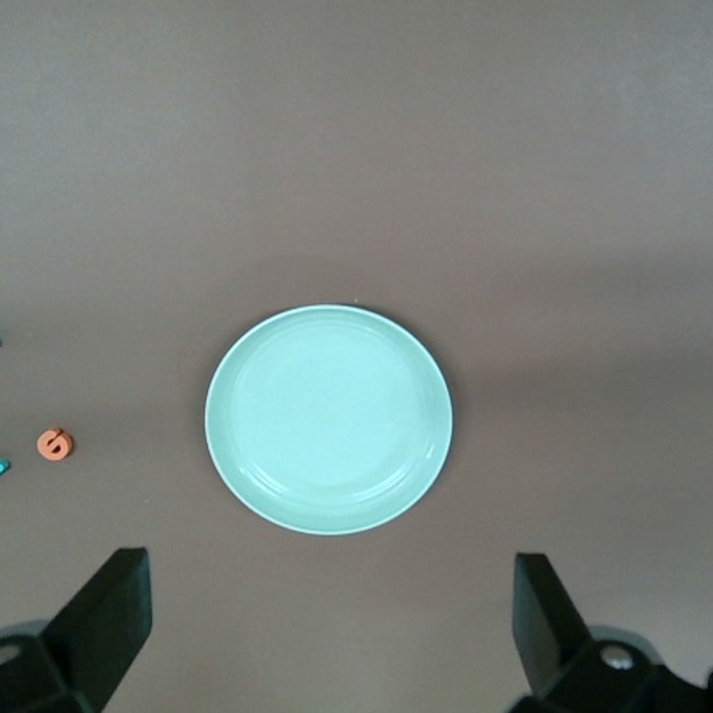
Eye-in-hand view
Give me the side offset to the blue plate at (330, 414), measured from the fingertips. Left 2.5 centimetres
Quick check: fingertips to the blue plate at (330, 414), along the approach axis, how far? 34.2 centimetres
